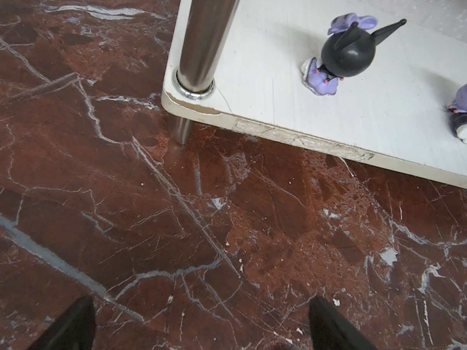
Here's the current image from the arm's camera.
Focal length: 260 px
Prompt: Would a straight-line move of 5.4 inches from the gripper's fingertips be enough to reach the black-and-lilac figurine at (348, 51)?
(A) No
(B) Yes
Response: A

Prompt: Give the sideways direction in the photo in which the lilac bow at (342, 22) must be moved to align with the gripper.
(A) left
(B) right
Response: A

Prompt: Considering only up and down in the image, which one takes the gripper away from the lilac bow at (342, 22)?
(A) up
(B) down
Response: B

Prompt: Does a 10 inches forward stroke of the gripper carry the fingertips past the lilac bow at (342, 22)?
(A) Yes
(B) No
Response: A

